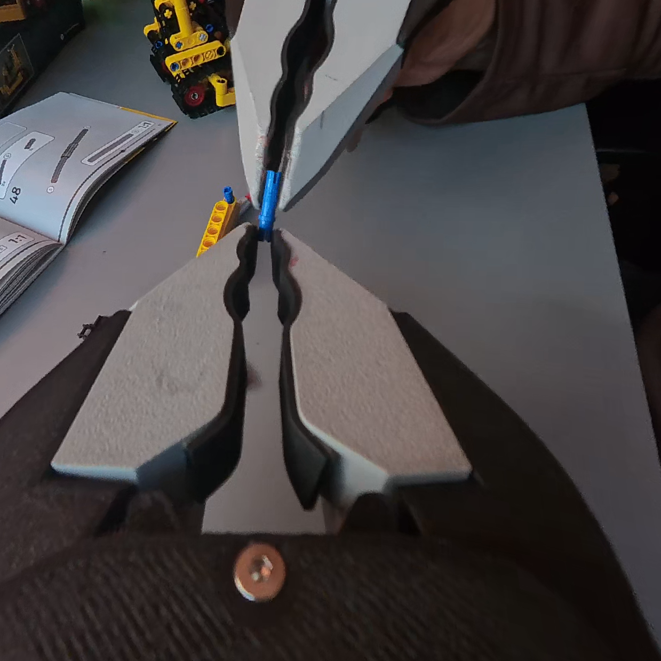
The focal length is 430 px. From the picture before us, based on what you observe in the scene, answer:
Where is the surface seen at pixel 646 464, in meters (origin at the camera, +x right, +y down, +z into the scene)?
(0.114, 0.046, 0.190)

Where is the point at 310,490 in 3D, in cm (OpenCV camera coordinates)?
(-0.5, 2.7, 8.0)

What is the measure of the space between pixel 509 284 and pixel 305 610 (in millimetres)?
200

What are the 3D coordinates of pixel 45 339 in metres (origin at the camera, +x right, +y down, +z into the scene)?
(-0.141, 0.003, 0.195)

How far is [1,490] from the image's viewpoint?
0.194ft

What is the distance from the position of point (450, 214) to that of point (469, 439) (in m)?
0.189

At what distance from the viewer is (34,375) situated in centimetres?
18.7

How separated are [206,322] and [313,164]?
73mm

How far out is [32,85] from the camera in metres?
0.283

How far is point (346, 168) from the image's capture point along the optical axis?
0.833ft

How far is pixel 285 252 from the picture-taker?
0.116 m

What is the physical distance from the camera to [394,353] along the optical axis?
89 millimetres

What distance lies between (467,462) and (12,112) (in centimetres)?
37.2

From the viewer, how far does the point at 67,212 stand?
215 mm

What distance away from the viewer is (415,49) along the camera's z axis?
7.68 inches

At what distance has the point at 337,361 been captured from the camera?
8.6cm
